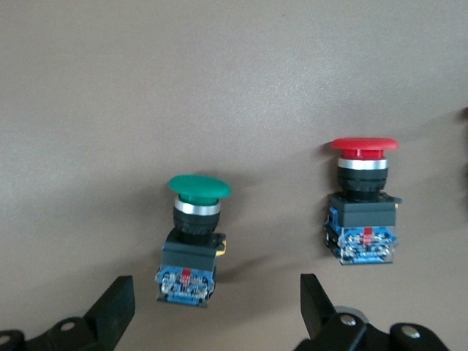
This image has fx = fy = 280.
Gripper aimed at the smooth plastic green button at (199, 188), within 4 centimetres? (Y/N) N.
